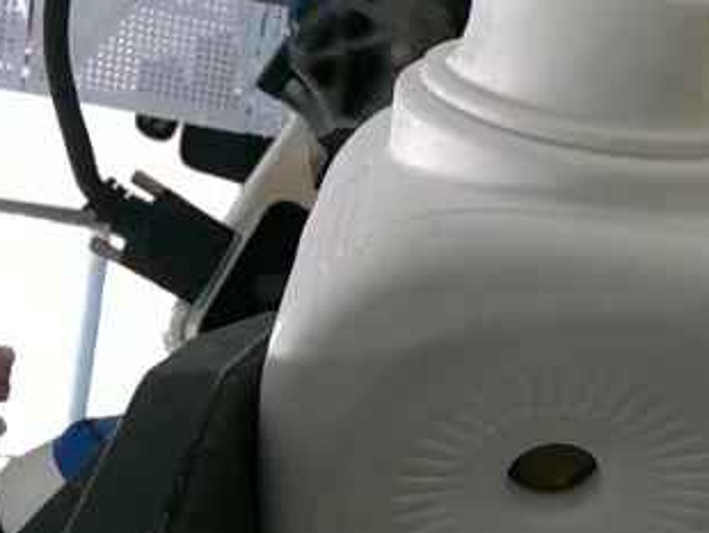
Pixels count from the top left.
What's the camera depth reading for point (495, 248)? Tell me briefly.
Depth: 7.0 cm.
Give me the depth of point (415, 454). Answer in a sentence.
It's 8.0 cm away.
What's the depth to point (321, 220)? Tell me briefly.
8.9 cm from the camera.
distance from camera to point (421, 174)? Answer in a sentence.
It's 8.0 cm away.
Depth reading at point (524, 60)? Tell me briefly.
Approximately 7.3 cm.
How far does the camera sit from point (529, 243)? Tell me briefly.
Somewhere near 7.0 cm.
